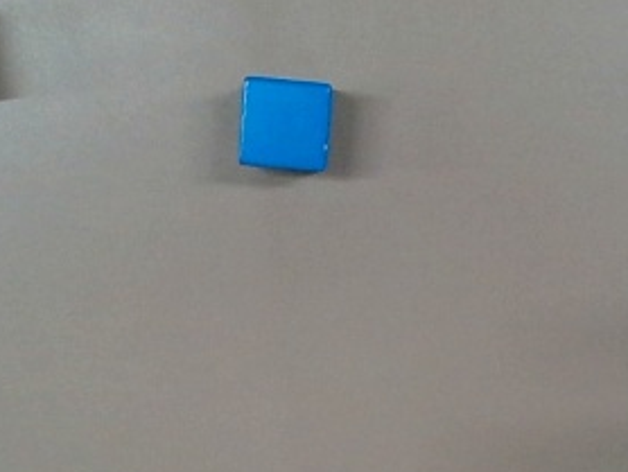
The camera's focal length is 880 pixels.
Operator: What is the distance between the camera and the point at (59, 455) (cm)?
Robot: 58.6
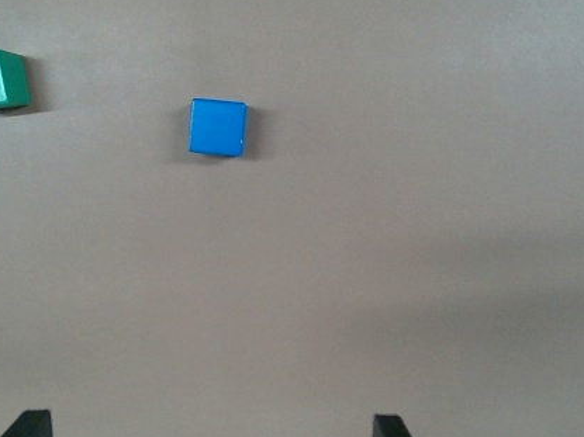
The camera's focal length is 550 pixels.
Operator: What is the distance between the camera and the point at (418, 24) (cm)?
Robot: 54.2
